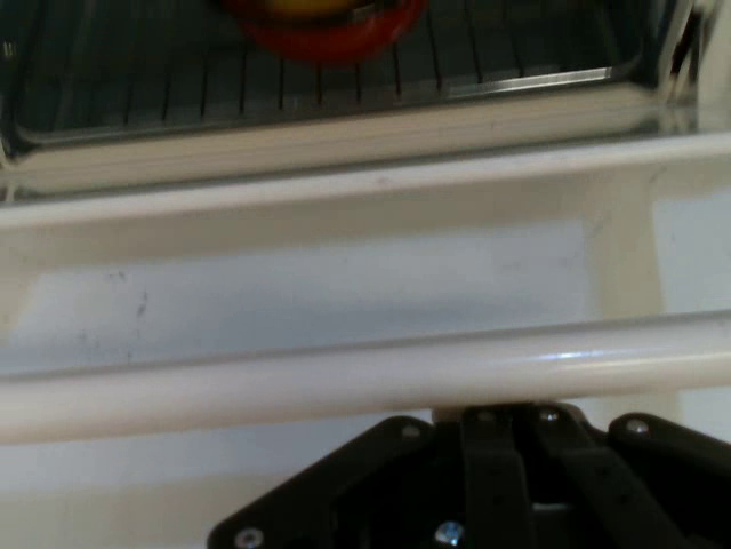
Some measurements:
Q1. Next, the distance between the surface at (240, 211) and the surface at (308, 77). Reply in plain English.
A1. The distance from the surface at (240, 211) to the surface at (308, 77) is 4.2 in.

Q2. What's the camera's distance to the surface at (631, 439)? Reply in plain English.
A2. From the viewpoint of this photo, the surface at (631, 439) is 5.1 in away.

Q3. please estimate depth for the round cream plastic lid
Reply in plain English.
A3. I can't answer that: there isn't a round cream plastic lid in the photo.

